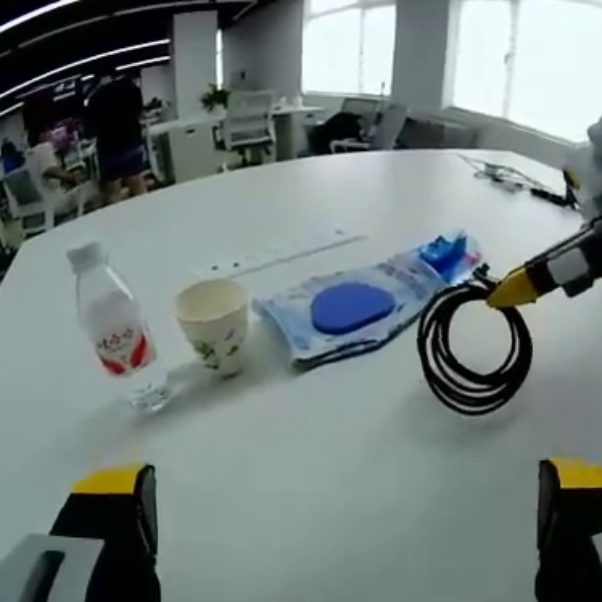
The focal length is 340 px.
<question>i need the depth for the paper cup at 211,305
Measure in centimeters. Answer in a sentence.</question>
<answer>The range from the camera to the paper cup at 211,305 is 31.9 cm.</answer>
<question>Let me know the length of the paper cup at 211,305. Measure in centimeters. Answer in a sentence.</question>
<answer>The real-world length of the paper cup at 211,305 comes to approximately 8.7 cm.</answer>
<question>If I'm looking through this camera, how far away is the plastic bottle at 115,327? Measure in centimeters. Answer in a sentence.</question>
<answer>The estimated depth of the plastic bottle at 115,327 from the camera is 22.2 cm.</answer>
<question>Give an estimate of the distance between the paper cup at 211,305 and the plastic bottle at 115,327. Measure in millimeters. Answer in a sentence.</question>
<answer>The plastic bottle at 115,327 lies at a distance from the paper cup at 211,305 of about 110 mm.</answer>
